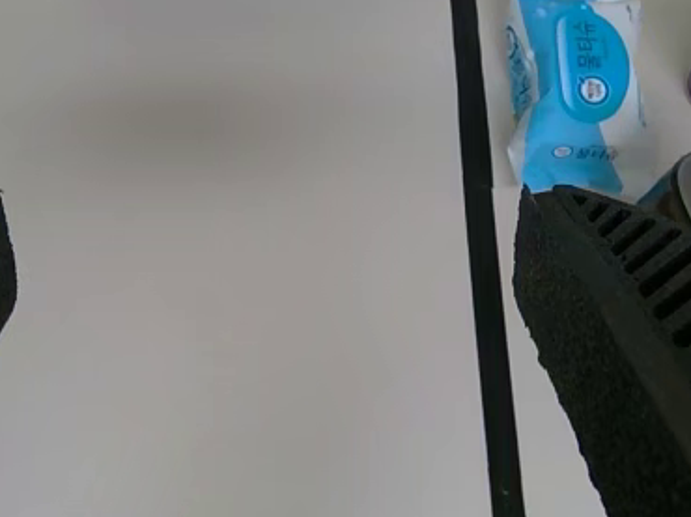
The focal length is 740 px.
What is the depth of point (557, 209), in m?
0.102
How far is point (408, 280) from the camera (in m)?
0.446
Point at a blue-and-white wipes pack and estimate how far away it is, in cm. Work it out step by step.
Location: (570, 41)
Edge pixels: (513, 89), (638, 87)
Span in the image = √((638 - 513)² + (89 - 87)²) = 125 px
Actual span ≈ 7.7 cm
Distance = focal length × actual span / span in the image = 740 × 7.7 / 125 = 45.6 cm
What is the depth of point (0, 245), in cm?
10.8
